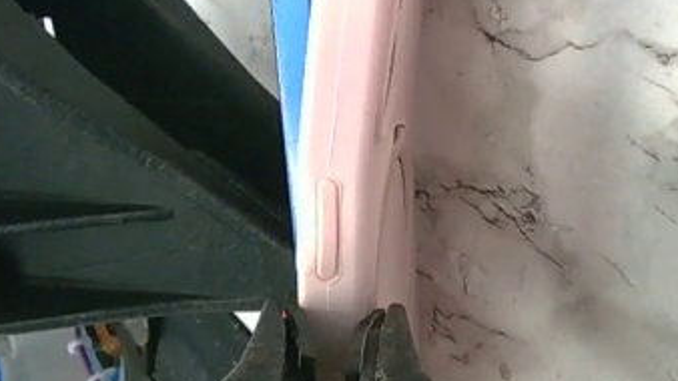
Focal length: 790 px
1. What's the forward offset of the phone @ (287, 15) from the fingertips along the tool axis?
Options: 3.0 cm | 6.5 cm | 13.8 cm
3.0 cm
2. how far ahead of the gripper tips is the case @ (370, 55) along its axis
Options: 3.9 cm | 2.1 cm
2.1 cm
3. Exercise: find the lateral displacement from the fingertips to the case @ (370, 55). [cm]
0.4 cm right
